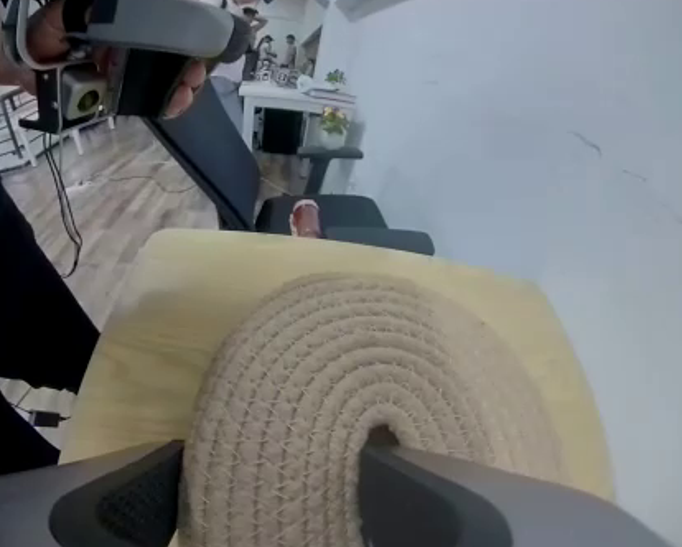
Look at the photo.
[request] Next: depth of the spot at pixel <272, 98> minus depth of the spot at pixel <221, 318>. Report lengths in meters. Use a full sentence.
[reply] The spot at pixel <272, 98> is more remote from the camera than the spot at pixel <221, 318> by 0.860 m.
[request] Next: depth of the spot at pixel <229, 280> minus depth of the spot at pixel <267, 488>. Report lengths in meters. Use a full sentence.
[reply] The spot at pixel <229, 280> is more remote from the camera than the spot at pixel <267, 488> by 0.160 m.
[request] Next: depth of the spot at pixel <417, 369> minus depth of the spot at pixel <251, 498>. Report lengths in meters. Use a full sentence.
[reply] The spot at pixel <417, 369> is more remote from the camera than the spot at pixel <251, 498> by 0.045 m.
